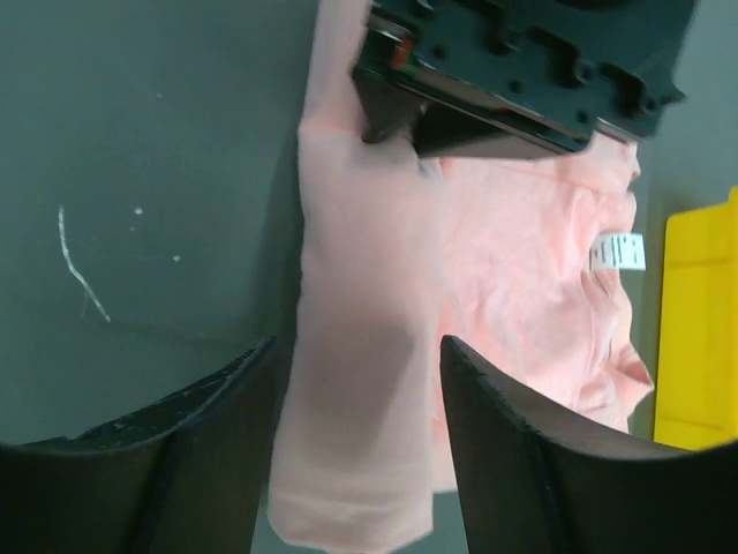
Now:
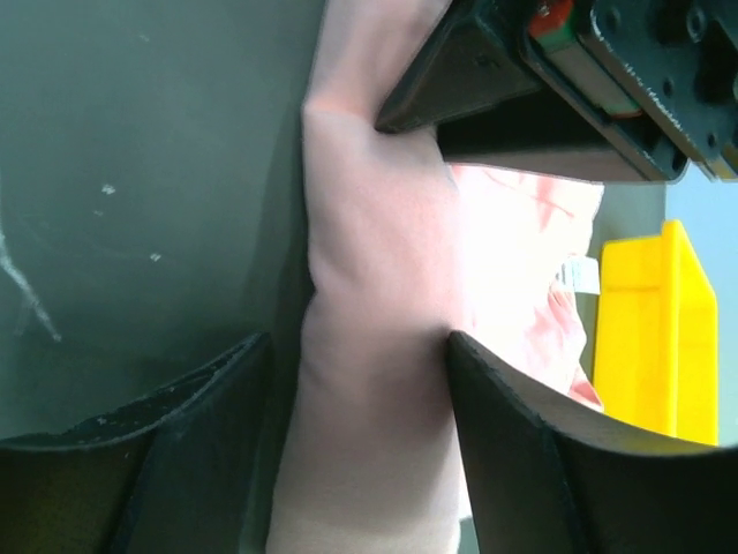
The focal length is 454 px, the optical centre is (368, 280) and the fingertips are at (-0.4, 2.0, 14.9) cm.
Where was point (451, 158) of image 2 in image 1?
[429, 154]
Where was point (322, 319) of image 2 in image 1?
[312, 311]
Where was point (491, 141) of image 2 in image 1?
[447, 136]
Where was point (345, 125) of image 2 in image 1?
[330, 138]
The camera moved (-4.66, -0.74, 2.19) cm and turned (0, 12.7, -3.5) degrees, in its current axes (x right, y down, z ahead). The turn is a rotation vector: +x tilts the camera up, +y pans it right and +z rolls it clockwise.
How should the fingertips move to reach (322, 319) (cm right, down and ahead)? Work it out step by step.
Same point in image 1: (312, 311)
Lens distortion: small
With the camera's turn undone = (312, 311) rotated by (0, -12.7, 3.5) degrees = (203, 306)
Disparity in x = 203 - 322 = -119 px
Pixels from centre = 203 - 368 = -165 px
Depth = (focal length × move right - pixels from centre × move ahead) / disparity = (454 × (-4.66) - (-165) × 2.19) / (-119) = (-2115.64 - (-361.35)) / (-119) = -1754.29 / (-119) = 14.7 cm
Right of the camera = (x - centre x) × depth / focal length = (322 - 368) × 14.7 / 454 = -1.5 cm
Down from the camera = (y - centre y) × depth / focal length = (319 - 280) × 14.7 / 454 = 1.3 cm
Offset = (right, down, depth) - fingertips = (-1.5, 1.3, 14.7) - (-0.4, 2.0, 14.9) = (-1.1, -0.7, -0.2) cm
Is that point where the fingertips would close? maybe
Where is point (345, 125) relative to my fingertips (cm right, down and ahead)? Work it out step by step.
Same point in image 1: (330, 138)
Lens distortion: small
With the camera's turn undone = (330, 138) rotated by (0, -12.7, 3.5) degrees = (234, 127)
Disparity in x = 234 - 345 = -111 px
Pixels from centre = 234 - 368 = -134 px
Depth = (focal length × move right - pixels from centre × move ahead) / disparity = (454 × (-4.66) - (-134) × 2.19) / (-111) = (-2115.64 - (-293.46)) / (-111) = -1822.18 / (-111) = 16.4 cm
Right of the camera = (x - centre x) × depth / focal length = (345 - 368) × 16.4 / 454 = -0.8 cm
Down from the camera = (y - centre y) × depth / focal length = (125 - 280) × 16.4 / 454 = -5.6 cm
Offset = (right, down, depth) - fingertips = (-0.8, -5.6, 16.4) - (-0.4, 2.0, 14.9) = (-0.4, -7.6, 1.5) cm
Is that point where the fingertips would close? no
